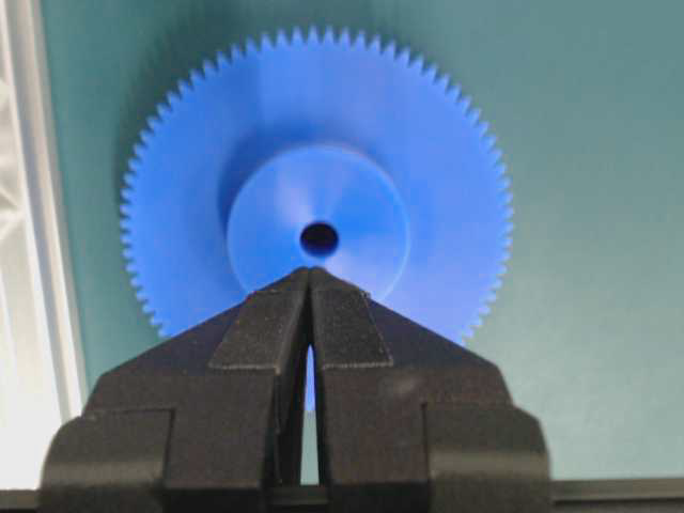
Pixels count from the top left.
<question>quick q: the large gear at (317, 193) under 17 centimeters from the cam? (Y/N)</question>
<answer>N</answer>
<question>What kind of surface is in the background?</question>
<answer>It is a plain, flat, green-teal surface.</answer>
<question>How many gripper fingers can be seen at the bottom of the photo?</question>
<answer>Two fingers</answer>
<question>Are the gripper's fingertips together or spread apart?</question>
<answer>Together</answer>
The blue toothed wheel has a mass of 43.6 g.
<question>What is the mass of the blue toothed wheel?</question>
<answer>The blue toothed wheel has a mass of 43.6 g.</answer>
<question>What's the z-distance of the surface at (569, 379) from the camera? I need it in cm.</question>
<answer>Roughly 26.0 centimeters.</answer>
